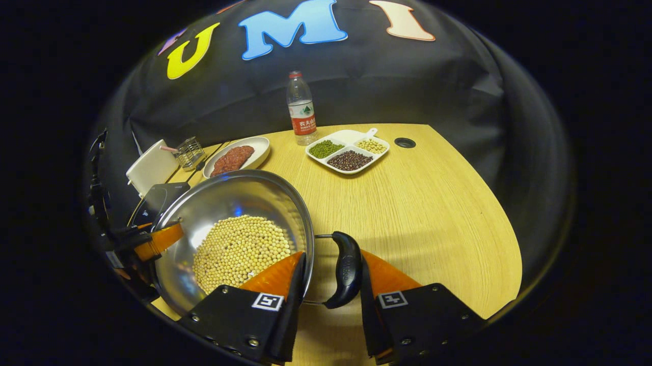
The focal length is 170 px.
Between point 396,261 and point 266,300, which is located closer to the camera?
point 266,300

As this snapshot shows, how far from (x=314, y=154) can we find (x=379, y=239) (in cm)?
24.6

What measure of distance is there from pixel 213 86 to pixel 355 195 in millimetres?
648

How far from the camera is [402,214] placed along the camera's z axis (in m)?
0.217

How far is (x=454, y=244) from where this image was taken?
15.9 centimetres

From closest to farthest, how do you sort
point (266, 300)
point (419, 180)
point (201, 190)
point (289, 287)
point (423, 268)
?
1. point (266, 300)
2. point (289, 287)
3. point (423, 268)
4. point (201, 190)
5. point (419, 180)

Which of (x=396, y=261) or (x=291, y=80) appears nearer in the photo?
(x=396, y=261)

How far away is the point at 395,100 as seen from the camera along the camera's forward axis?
408mm

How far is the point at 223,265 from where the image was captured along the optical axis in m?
0.166

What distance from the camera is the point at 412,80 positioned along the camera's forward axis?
342 mm

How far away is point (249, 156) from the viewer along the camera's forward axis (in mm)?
414

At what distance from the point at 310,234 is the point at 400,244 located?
124 millimetres

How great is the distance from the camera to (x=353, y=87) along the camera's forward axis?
40.0cm

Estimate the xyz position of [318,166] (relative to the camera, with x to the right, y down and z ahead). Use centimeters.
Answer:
(-1.9, -4.9, 33.8)

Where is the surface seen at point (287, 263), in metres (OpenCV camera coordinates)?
(-0.032, 0.071, 0.117)

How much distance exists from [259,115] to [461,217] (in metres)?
0.637

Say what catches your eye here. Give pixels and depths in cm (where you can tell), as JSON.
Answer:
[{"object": "light wooden table", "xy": [432, 203], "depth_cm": 22.0}, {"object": "clear water bottle", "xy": [301, 108]}]

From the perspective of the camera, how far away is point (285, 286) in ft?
0.272
